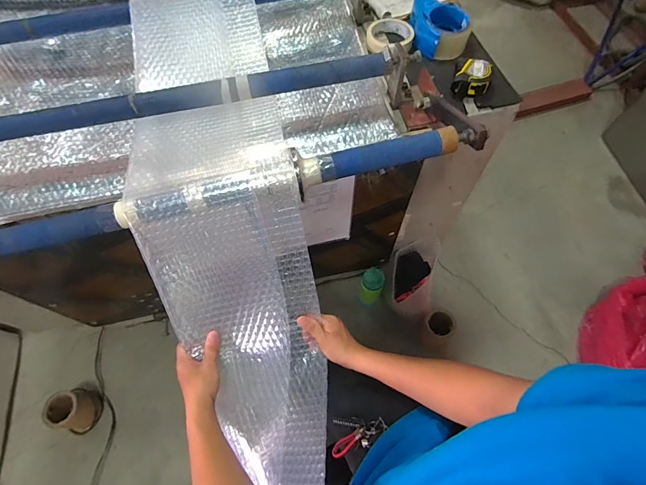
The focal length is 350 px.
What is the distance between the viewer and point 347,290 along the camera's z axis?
4.086 feet

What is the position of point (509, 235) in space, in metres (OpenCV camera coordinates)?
(0.708, -0.028, 1.339)

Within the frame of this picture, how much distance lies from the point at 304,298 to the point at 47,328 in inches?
47.25

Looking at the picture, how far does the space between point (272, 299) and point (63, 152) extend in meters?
0.469

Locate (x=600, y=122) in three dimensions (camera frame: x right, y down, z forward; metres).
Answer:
(1.277, -0.555, 1.628)

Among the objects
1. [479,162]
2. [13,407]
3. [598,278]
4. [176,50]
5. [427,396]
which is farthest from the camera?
[598,278]

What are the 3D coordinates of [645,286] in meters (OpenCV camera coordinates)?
(1.100, 0.151, 1.207)

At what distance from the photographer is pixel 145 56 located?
60.7 cm

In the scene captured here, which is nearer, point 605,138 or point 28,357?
point 28,357

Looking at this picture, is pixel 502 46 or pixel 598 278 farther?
pixel 502 46

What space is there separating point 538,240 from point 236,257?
4.186ft

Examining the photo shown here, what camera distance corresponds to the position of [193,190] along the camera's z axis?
0.466 m

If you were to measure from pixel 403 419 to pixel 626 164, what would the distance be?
1.596m

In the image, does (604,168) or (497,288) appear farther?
(604,168)

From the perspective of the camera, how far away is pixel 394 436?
0.467 m

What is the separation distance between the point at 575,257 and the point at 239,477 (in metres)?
1.429

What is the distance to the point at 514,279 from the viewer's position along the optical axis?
127.2 centimetres

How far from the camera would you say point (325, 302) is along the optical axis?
4.147ft

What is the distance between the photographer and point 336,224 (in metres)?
0.837

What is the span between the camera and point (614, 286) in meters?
1.175

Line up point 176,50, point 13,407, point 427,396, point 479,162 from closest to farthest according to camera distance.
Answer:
point 427,396, point 176,50, point 479,162, point 13,407

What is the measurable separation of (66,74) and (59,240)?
1.515 ft

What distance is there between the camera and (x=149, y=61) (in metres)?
0.602
